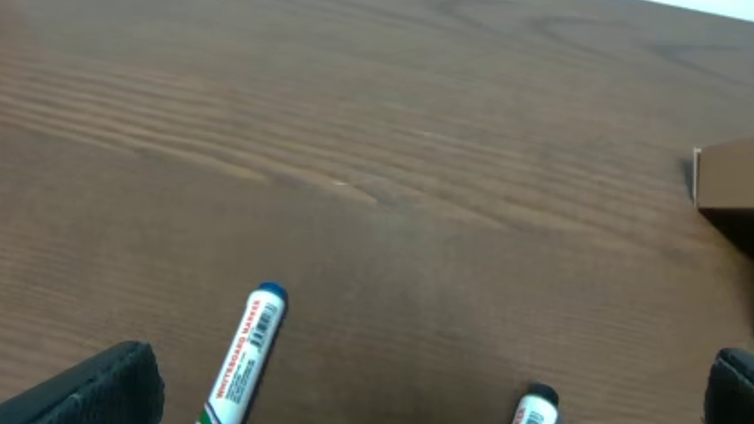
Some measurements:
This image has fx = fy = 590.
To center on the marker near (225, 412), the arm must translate left.
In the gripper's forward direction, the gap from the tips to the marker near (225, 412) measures 0.083m.
